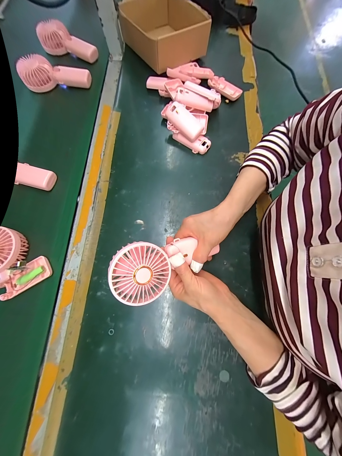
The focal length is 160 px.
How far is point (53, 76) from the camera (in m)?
0.419
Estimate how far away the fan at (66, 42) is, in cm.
47.9
